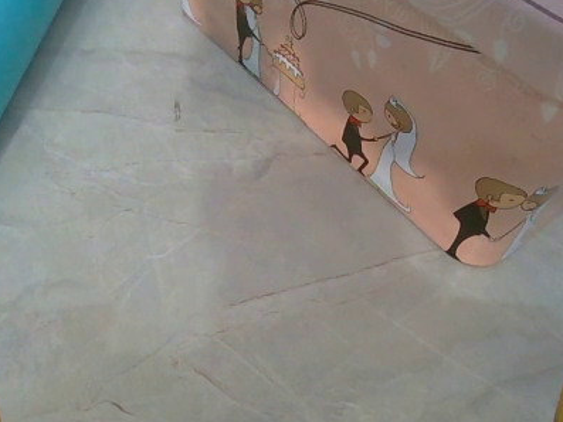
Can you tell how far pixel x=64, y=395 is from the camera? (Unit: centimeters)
14.3 cm

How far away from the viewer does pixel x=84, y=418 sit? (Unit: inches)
5.5 in

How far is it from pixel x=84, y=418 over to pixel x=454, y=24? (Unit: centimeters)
13.0 cm

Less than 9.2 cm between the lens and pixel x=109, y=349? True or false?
False

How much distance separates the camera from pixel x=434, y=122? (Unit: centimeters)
14.7 cm

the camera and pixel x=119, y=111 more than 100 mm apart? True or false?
True

